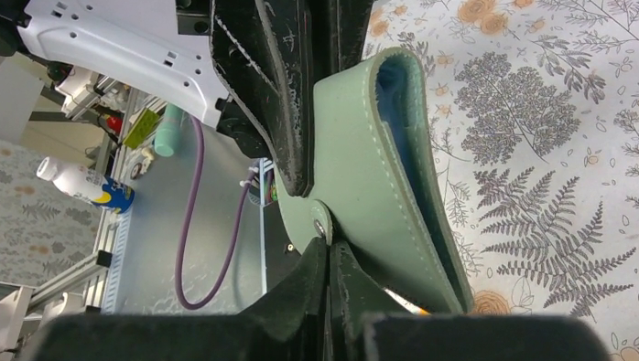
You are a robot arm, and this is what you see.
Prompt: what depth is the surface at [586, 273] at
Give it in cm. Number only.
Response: 29.4

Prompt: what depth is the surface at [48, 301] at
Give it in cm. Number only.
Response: 83.0

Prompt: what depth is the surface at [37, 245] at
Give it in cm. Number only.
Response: 187.2

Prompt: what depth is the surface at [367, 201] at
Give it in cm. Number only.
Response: 11.3

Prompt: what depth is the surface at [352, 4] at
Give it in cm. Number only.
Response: 13.9

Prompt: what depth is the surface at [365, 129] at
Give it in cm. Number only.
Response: 10.4

